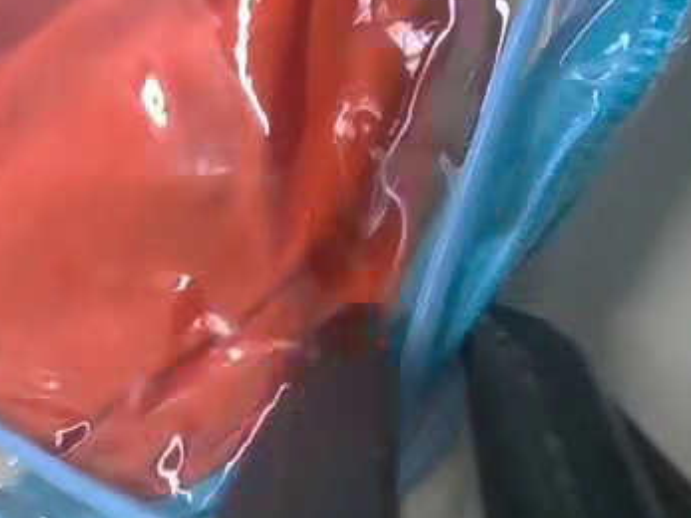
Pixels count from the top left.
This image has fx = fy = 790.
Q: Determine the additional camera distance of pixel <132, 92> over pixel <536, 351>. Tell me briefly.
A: Roughly 33 mm.
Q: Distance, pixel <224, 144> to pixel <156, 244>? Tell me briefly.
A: 18 mm
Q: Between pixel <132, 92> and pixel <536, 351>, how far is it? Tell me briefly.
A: roughly 68 mm
